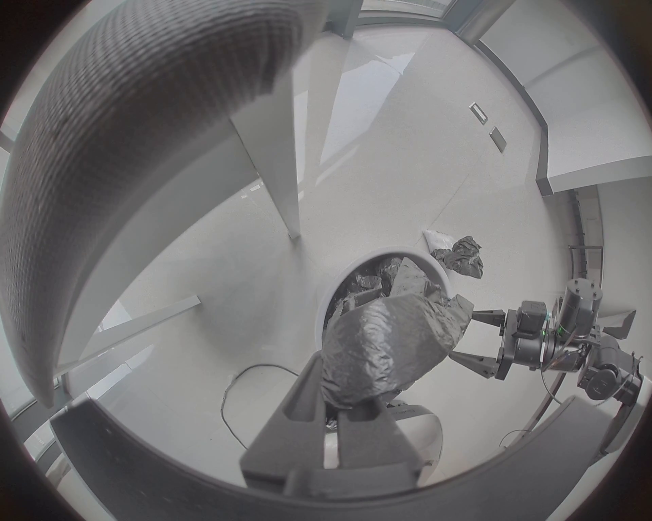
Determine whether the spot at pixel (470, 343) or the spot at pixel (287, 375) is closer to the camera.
spot at pixel (287, 375)

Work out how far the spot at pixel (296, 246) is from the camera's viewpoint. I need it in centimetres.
44.6

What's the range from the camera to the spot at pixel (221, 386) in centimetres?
42.7

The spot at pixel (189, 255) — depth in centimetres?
40.4

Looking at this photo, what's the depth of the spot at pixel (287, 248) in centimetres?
44.3

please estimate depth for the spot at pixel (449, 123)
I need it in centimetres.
50.7

